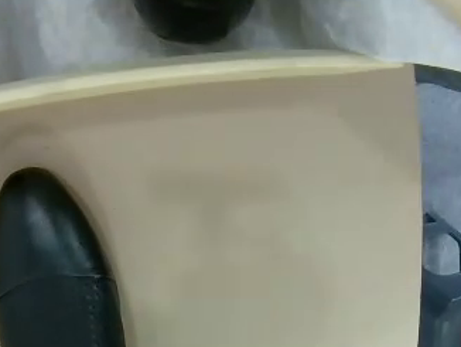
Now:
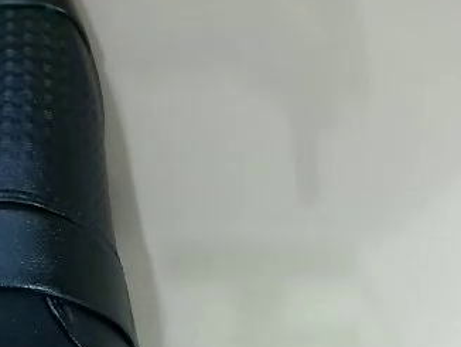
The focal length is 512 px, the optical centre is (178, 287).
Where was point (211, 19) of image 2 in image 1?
[182, 249]
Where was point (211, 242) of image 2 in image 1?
out of view
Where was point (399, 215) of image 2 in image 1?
out of view
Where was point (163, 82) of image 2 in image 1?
[153, 286]
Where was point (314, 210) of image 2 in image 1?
out of view
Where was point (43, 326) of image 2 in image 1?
out of view
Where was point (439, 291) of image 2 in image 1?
out of view
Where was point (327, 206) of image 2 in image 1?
out of view
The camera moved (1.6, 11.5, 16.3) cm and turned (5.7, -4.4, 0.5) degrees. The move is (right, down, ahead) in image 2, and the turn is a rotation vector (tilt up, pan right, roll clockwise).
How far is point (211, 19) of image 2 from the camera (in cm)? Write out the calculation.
Same point in image 1: (182, 249)
Lens distortion: too large to triangulate
Depth by eye ≈ 18.4 cm
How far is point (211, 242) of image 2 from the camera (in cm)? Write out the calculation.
Same point in image 1: out of view, so can't triangulate
Depth by eye ≈ 20.9 cm
